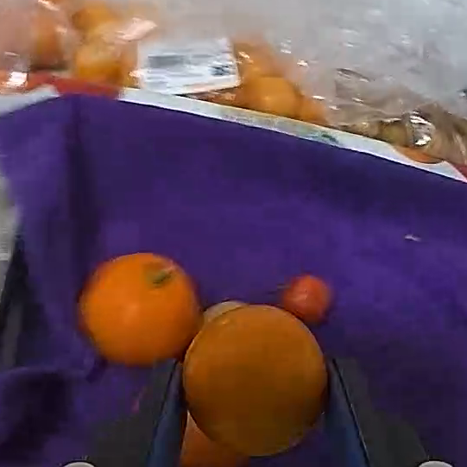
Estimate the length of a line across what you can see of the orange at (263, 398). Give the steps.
Real size ~ 3.3 cm
Edges: (222, 314), (288, 447)
Size in pixels = sqrt((288 - 222)**2 + (447 - 314)**2) = 148 px
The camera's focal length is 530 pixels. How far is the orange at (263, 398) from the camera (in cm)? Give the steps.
Depth = focal length * real size / size in pixels = 530 * 3.3 / 148 = 11.8 cm
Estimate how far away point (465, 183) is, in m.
0.304
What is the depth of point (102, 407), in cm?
17.4
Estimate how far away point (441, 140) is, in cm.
36.5
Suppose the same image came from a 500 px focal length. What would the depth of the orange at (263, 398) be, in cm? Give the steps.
Depth = focal length * real size / size in pixels = 500 * 3.3 / 148 = 11.1 cm
